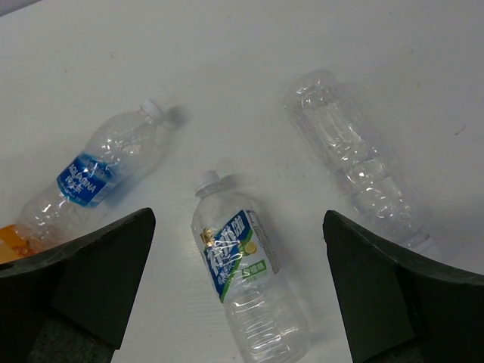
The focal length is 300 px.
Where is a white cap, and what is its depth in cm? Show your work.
Pixel: (150, 107)
Edges: (144, 101), (163, 120)
Span in the image = sqrt((163 - 144)**2 + (120 - 101)**2) = 27 px
True span ~ 3.0 cm
Depth = focal length * true span / span in the image = 300 * 3.0 / 27 = 33.3 cm
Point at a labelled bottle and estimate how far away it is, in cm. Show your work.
Pixel: (53, 218)
Edges: (29, 243), (160, 108)
Span in the image = sqrt((160 - 29)**2 + (243 - 108)**2) = 188 px
True span ~ 22.1 cm
Depth = focal length * true span / span in the image = 300 * 22.1 / 188 = 35.3 cm
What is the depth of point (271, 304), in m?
0.267
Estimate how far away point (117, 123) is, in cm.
33.5
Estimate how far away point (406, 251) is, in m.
0.092
